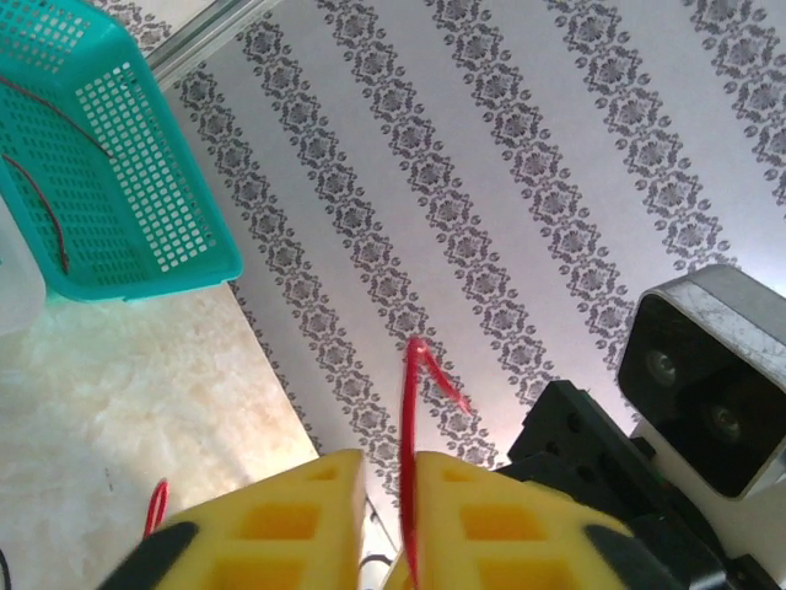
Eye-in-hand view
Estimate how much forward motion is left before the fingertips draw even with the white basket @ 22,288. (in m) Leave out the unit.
0.228
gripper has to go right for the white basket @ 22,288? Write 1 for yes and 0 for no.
0
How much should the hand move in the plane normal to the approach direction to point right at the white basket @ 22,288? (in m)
0.252 left, 0.066 down
